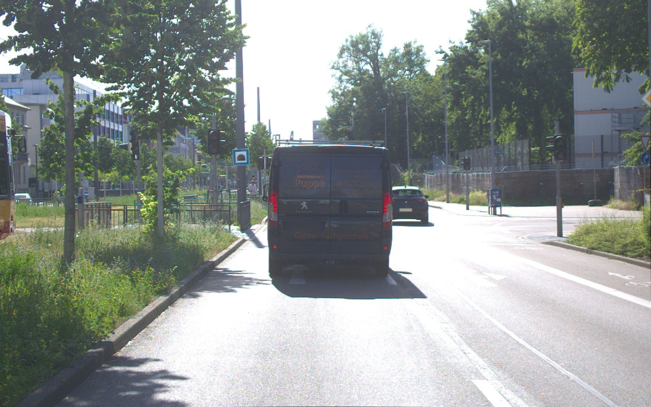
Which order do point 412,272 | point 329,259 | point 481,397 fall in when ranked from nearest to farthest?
1. point 481,397
2. point 329,259
3. point 412,272

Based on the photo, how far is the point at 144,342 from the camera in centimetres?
1114

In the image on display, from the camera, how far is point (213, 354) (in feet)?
33.9

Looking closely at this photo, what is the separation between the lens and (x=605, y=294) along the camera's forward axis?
16765 millimetres

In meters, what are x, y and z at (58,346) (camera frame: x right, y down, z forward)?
(-2.13, 1.17, 9.33)

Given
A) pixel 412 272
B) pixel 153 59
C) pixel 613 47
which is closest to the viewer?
pixel 412 272

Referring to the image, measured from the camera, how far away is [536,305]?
15087mm

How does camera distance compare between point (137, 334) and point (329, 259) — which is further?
point (329, 259)

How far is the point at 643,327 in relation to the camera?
41.6ft

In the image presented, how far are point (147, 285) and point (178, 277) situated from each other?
0.63 meters

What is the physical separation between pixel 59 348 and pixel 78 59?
685 cm

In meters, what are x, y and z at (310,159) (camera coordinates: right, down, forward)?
(-0.21, -0.61, 18.20)

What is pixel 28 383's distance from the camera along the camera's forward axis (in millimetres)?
8135

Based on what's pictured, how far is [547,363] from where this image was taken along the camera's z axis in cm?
1005

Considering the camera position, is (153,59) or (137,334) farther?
(153,59)

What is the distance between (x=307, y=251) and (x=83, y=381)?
32.1 feet

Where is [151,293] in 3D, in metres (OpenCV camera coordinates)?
(-2.04, 1.10, 13.78)

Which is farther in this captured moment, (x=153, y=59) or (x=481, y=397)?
(x=153, y=59)

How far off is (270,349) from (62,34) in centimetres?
620

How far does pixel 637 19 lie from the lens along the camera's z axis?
27405 millimetres

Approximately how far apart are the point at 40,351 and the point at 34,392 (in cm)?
139

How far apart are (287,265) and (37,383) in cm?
1075

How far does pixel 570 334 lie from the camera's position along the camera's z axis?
12053mm
